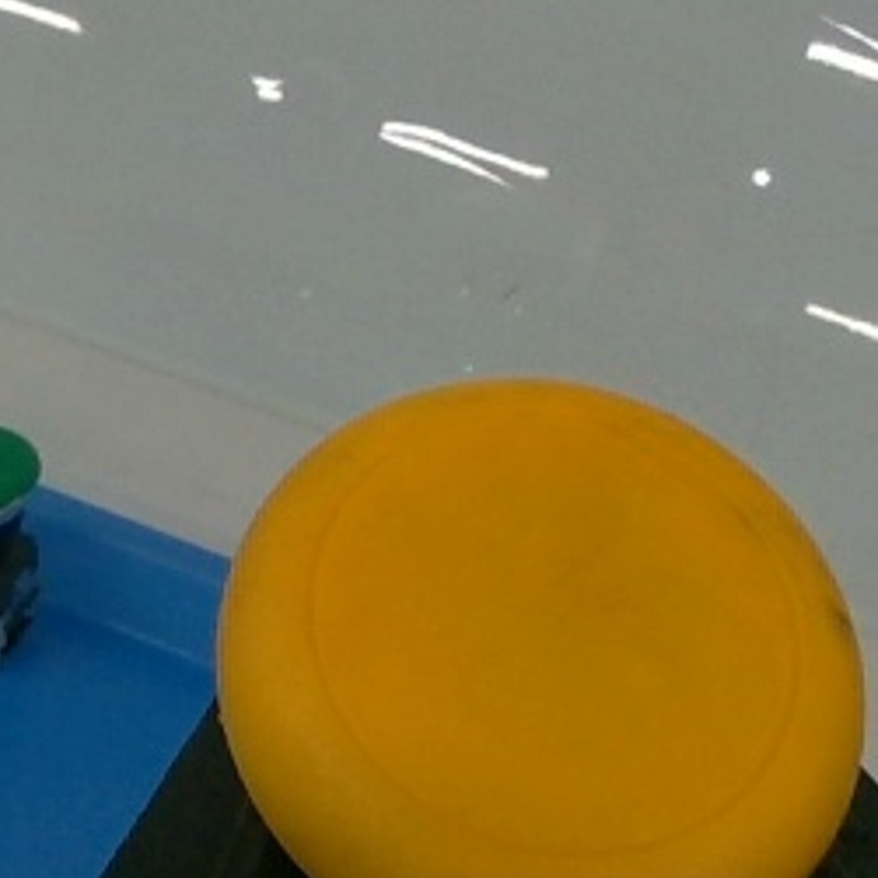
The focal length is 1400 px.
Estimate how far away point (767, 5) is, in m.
0.56
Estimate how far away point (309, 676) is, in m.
0.07
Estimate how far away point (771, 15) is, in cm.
55.8
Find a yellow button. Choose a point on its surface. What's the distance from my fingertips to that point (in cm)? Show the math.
Where the fingertips would meet: pixel (488, 700), depth ≈ 10.1 cm
Yellow button: pixel (536, 662), depth ≈ 7.3 cm
Ahead = object depth - fingertip depth = 7.3 - 10.1 = -2.8 cm
Right of the fingertips ≈ 0.0 cm
Down from the fingertips ≈ -0.8 cm
Straight-line distance = sqrt(ahead^2 + right^2 + down^2) = sqrt((-2.8)^2 + 0.0^2 + (-0.8)^2) = 2.9 cm
